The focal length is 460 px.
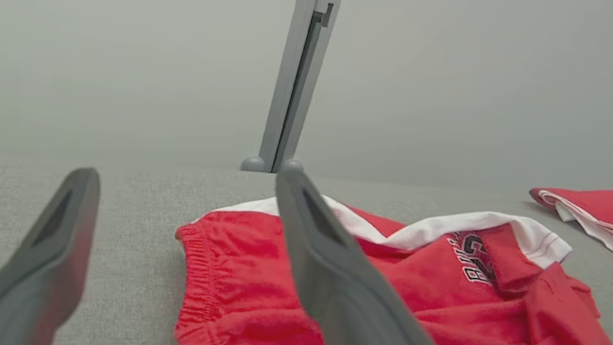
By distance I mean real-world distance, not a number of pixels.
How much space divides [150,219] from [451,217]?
22.0 centimetres

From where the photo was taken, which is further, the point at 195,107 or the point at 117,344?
the point at 195,107

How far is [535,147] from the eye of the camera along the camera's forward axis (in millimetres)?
938

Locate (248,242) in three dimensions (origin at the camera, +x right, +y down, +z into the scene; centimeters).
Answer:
(-3.7, 4.4, 29.6)

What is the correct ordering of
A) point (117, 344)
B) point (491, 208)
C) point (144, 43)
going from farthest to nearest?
point (144, 43) → point (491, 208) → point (117, 344)

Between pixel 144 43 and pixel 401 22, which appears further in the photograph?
pixel 401 22

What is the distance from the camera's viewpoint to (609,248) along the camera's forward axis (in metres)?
0.51

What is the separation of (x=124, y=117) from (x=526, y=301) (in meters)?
0.57

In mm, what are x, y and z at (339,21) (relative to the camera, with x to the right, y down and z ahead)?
(48, -227, 711)

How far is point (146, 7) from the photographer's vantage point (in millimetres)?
607

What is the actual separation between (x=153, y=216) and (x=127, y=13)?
386 mm

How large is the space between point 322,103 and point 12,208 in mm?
540

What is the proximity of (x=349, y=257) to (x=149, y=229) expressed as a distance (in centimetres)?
28.0

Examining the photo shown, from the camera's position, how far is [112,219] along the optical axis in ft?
1.09

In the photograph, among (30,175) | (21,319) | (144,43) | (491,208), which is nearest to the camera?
(21,319)

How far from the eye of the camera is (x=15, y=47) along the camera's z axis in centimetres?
57.7

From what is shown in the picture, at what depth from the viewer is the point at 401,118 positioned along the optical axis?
828mm

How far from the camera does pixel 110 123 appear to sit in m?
0.67

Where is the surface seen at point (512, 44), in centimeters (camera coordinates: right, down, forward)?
(32.2, -20.6, 81.6)

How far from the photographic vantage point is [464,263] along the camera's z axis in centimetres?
34.8

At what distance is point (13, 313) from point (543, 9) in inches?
34.88

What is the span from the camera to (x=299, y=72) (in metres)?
0.75

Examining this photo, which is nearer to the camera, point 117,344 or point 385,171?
point 117,344
